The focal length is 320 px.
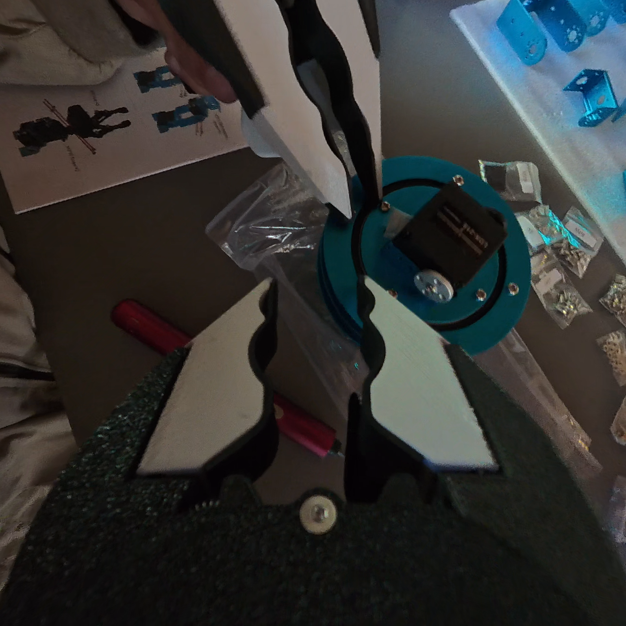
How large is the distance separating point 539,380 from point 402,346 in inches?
8.47

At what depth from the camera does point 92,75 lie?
0.24 metres

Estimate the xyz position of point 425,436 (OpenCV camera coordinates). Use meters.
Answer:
(0.024, 0.026, 0.067)

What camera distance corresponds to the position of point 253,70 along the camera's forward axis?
0.12 m

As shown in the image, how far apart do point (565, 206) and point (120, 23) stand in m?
0.37

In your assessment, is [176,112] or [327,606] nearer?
[327,606]

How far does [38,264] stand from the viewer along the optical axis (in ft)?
0.72

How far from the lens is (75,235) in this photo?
22.7cm

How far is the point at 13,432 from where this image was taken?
20.3 cm

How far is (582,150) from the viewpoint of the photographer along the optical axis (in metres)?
0.29

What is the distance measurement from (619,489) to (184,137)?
0.42 metres

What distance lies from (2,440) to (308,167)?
24.1 centimetres

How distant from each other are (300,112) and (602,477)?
32.0 centimetres

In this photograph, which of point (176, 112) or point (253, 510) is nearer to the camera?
point (253, 510)

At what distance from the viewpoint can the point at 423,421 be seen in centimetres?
7.0

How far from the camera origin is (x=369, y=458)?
0.247 feet

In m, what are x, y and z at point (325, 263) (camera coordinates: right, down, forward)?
(0.007, -0.026, 0.165)

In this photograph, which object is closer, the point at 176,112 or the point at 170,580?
the point at 170,580

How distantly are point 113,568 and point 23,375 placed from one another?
0.706ft

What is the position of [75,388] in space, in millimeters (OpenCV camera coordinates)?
(-150, 48, 207)

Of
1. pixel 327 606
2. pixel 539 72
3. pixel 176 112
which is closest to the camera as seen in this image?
pixel 327 606

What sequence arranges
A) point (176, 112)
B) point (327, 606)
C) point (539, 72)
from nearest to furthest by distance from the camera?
point (327, 606), point (176, 112), point (539, 72)

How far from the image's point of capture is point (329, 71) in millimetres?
152
